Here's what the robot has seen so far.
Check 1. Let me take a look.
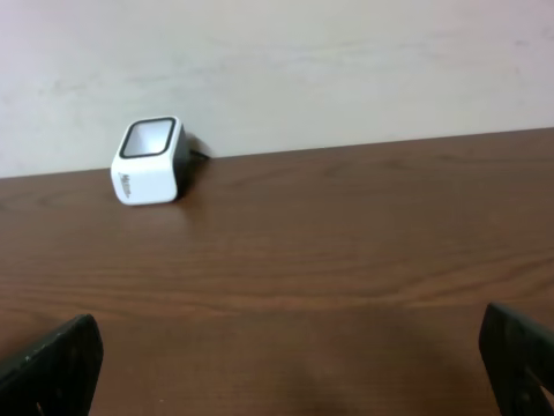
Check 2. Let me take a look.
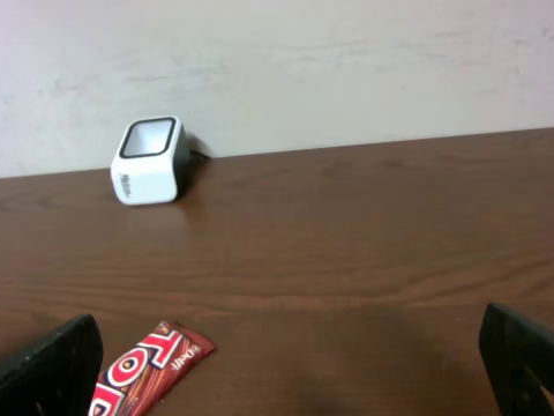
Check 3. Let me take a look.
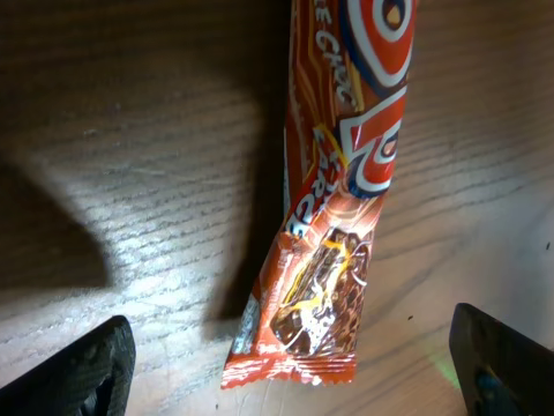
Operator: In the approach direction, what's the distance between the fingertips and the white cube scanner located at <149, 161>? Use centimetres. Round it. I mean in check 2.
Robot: 38 centimeters.
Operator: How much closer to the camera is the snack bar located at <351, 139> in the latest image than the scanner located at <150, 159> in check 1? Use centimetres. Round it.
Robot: 39 centimeters.
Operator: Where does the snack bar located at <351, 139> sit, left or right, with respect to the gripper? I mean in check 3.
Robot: Right.
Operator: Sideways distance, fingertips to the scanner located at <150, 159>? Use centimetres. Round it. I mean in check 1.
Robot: Left by 17 centimeters.
